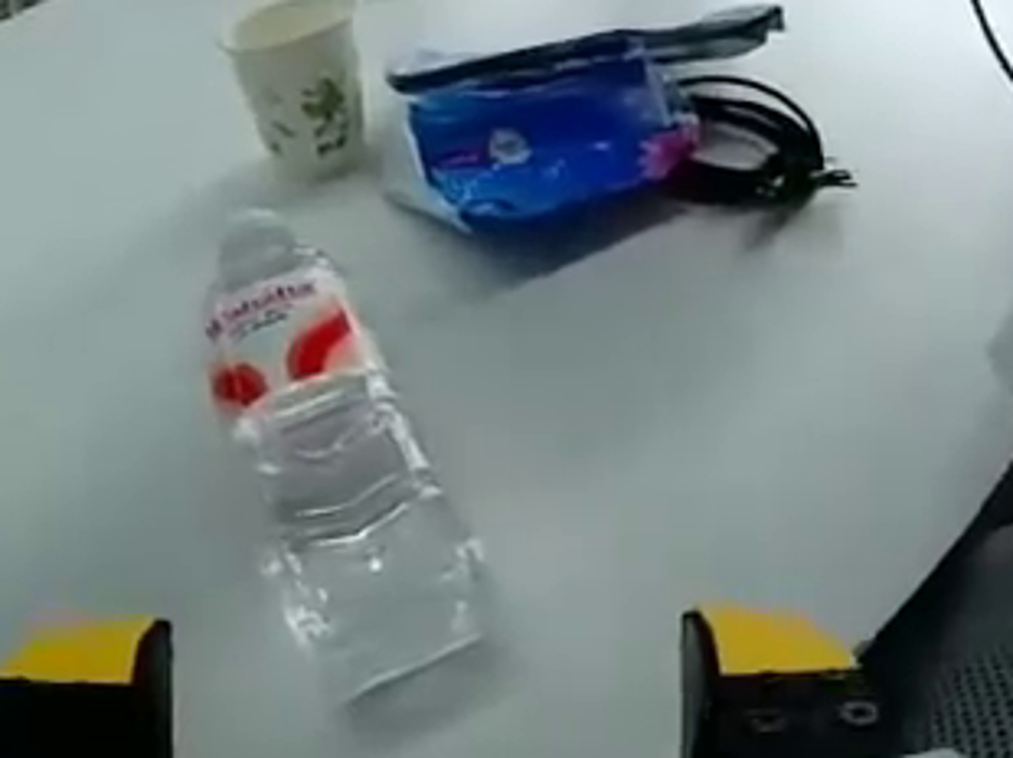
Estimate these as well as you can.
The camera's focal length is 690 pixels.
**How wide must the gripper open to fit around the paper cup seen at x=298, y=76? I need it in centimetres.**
5.8

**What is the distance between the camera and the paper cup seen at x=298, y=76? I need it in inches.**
12.1

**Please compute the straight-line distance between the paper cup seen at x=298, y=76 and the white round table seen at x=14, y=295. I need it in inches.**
7.5

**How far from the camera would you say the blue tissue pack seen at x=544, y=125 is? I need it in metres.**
0.307

